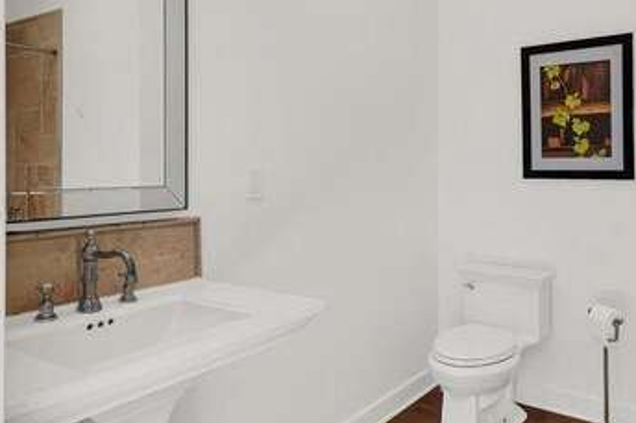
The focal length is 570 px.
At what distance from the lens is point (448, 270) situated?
121 inches

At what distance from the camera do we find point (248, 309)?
5.04ft

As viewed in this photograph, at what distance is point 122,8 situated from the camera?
1673 millimetres

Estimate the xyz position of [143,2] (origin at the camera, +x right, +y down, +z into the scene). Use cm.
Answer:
(-50, -61, 170)

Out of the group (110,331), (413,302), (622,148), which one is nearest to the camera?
(110,331)

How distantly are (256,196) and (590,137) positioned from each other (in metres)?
1.56

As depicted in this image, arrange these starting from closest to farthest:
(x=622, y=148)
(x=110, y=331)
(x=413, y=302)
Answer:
(x=110, y=331) → (x=622, y=148) → (x=413, y=302)

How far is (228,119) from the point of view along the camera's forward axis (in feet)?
6.36

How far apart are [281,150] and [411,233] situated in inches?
39.9

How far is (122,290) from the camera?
5.46ft

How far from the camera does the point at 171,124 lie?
176cm

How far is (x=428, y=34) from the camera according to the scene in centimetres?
293

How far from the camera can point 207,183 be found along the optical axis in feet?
6.19

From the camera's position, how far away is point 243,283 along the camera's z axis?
202cm

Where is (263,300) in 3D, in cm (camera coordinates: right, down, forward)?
(-14, 24, 160)

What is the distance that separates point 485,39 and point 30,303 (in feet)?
7.57

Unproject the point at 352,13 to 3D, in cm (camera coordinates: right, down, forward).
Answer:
(15, -86, 244)

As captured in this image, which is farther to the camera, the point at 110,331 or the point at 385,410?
the point at 385,410

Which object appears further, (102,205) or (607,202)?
(607,202)

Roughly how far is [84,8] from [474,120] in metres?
1.94

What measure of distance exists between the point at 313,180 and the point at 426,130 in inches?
36.8

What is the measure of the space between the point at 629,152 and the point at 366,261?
4.18ft

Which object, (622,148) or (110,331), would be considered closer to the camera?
(110,331)
